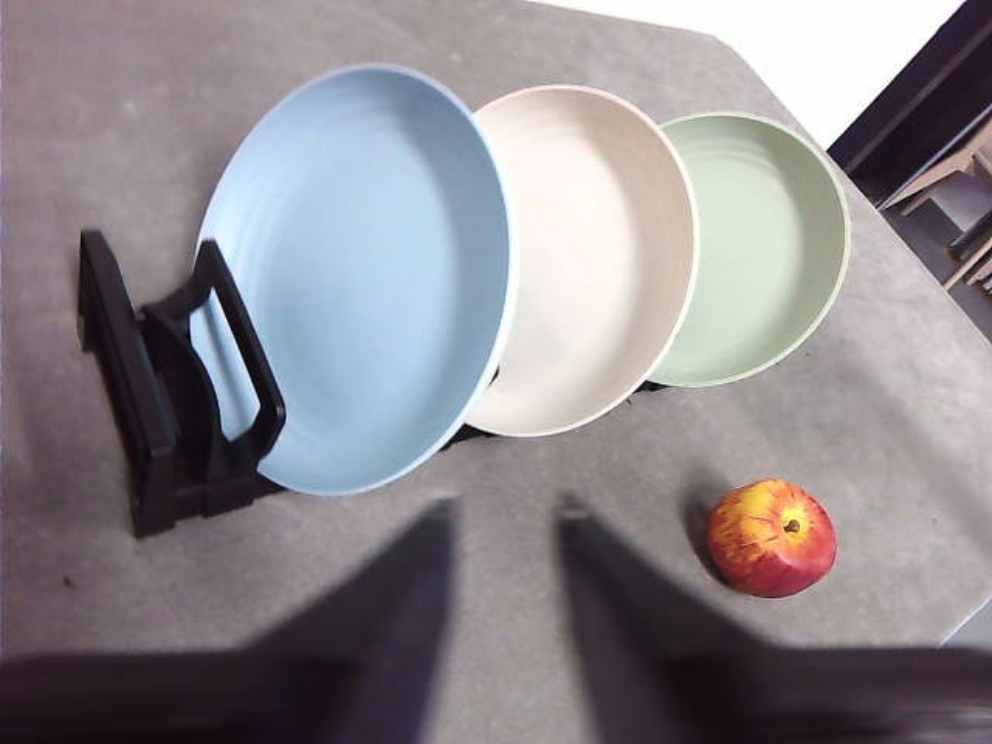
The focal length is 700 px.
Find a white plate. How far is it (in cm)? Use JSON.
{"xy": [595, 256], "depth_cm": 40.2}
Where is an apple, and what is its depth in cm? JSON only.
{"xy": [774, 538], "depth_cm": 43.2}
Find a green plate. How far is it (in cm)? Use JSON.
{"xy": [760, 244], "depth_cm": 50.4}
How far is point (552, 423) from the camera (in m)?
0.385
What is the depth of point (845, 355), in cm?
69.7
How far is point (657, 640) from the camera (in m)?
0.080
